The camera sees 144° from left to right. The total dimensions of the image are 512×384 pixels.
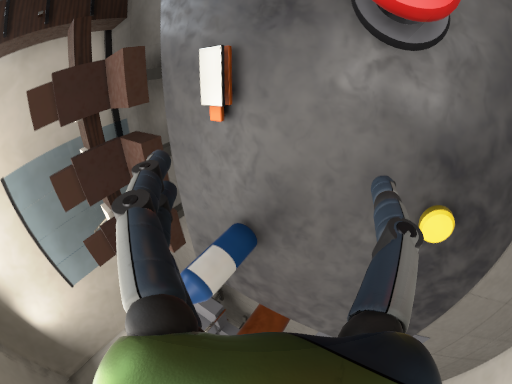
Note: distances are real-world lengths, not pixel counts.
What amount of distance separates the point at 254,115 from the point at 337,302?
1.291ft

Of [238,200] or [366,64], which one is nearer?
[366,64]

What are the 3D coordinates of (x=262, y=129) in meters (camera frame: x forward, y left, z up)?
(0.276, -0.009, 0.088)

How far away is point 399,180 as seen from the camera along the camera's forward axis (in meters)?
0.203

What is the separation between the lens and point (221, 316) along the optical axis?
243.6 centimetres

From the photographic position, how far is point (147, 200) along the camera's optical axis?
0.071 meters

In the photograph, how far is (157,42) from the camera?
1.323 m

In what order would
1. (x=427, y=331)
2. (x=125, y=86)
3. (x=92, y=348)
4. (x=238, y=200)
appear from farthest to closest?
(x=92, y=348), (x=427, y=331), (x=125, y=86), (x=238, y=200)

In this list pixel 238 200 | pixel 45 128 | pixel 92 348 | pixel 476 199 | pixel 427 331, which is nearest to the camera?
pixel 476 199

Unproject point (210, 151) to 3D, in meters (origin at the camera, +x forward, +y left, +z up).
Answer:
(0.354, 0.082, 0.073)

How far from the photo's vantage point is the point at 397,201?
0.296 feet

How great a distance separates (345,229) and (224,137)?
0.779 ft

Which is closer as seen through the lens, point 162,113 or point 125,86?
point 125,86

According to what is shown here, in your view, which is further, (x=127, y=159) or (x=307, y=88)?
(x=127, y=159)

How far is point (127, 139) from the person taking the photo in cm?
135.2

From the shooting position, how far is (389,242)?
0.072 meters

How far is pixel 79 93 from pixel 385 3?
1837 mm

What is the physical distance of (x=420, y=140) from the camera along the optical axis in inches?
6.62

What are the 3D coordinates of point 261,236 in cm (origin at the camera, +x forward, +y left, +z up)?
(38.8, -1.1, -8.6)

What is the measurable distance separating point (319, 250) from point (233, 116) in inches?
10.15

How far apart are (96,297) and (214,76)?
418.5cm

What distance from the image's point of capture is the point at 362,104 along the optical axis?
190 millimetres

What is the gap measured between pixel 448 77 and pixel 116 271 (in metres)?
4.199
